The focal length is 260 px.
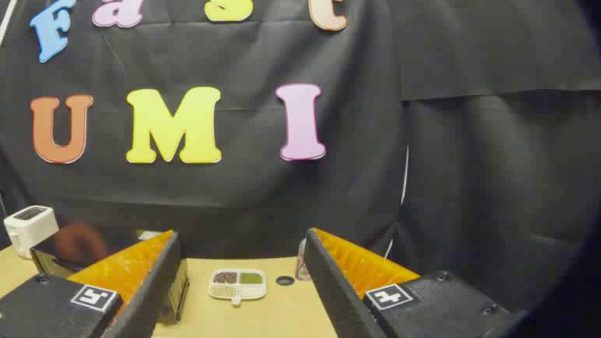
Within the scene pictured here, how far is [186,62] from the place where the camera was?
0.783m

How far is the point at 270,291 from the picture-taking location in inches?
25.63

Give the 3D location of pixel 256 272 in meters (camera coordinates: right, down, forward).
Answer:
(-0.118, 0.378, 0.725)

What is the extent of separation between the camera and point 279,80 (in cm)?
87.6

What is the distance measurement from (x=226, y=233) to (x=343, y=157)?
547 mm

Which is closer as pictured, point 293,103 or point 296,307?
point 296,307

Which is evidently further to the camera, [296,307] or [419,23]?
[419,23]

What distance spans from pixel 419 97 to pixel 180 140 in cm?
92.6

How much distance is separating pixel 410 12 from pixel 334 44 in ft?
1.317

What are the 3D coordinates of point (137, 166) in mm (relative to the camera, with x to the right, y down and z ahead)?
(-586, 6, 773)

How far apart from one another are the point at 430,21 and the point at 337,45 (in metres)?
0.423

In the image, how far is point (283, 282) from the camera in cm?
70.3

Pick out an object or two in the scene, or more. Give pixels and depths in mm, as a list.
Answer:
- compartment tray (238, 283): 656 mm

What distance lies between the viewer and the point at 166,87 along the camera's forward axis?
2.537 ft

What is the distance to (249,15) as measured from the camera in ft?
2.666

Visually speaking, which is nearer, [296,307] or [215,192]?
[296,307]

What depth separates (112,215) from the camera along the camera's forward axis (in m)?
0.756

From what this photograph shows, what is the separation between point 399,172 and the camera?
99.3cm
